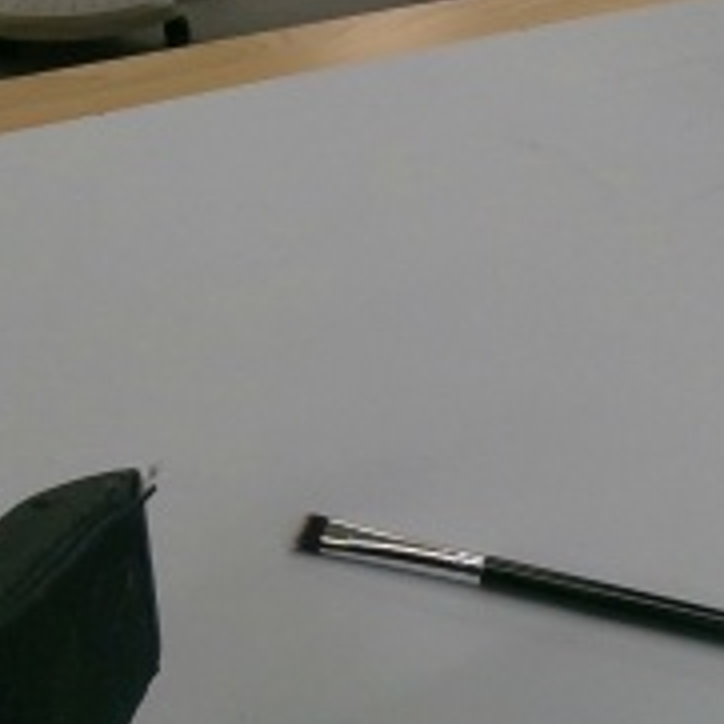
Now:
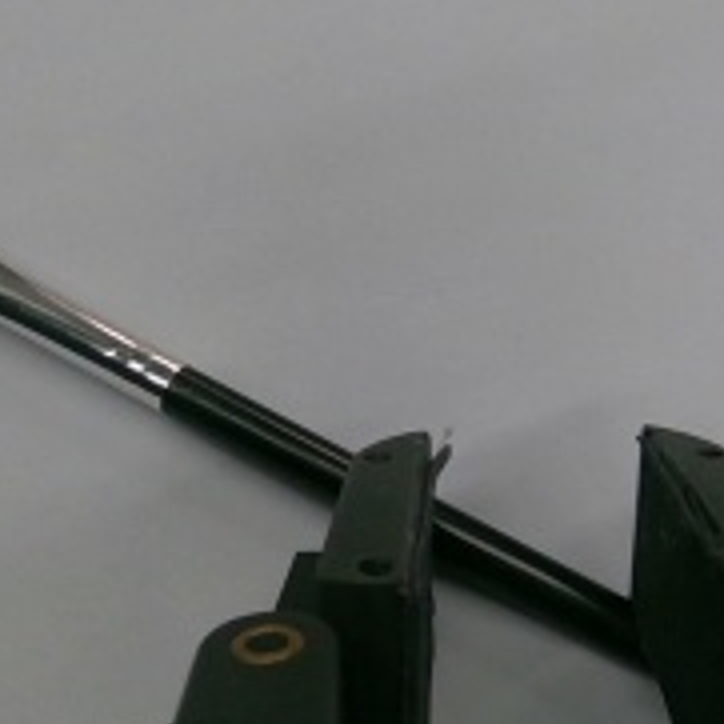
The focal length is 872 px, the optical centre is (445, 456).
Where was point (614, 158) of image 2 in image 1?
[662, 468]
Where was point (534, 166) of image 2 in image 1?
[615, 476]
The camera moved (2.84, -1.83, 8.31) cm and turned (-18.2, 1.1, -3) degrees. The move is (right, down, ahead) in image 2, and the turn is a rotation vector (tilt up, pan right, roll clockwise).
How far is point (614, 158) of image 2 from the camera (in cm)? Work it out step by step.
Match in image 1: (662, 468)
Lens distortion: small
Without the rotation = (662, 468) rotated by (18.2, -1.1, 3) degrees = (660, 195)
Shift in x = 660 - 614 = 46 px
Pixels from centre = 660 - 445 = 215 px
Depth = (focal length * move right - pixels from centre * move ahead) / shift = (872 * 2.84 - 215 * 8.31) / 46 = (2476.48 - 1786.65) / 46 = 689.83 / 46 = 15.0 cm
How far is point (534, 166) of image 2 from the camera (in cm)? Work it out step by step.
Match in image 1: (615, 476)
Lens distortion: small
Without the rotation = (615, 476) rotated by (18.2, -1.1, 3) degrees = (611, 201)
Shift in x = 611 - 534 = 77 px
Pixels from centre = 611 - 445 = 166 px
Depth = (focal length * move right - pixels from centre * move ahead) / shift = (872 * 2.84 - 166 * 8.31) / 77 = (2476.48 - 1379.46) / 77 = 1097.02 / 77 = 14.2 cm
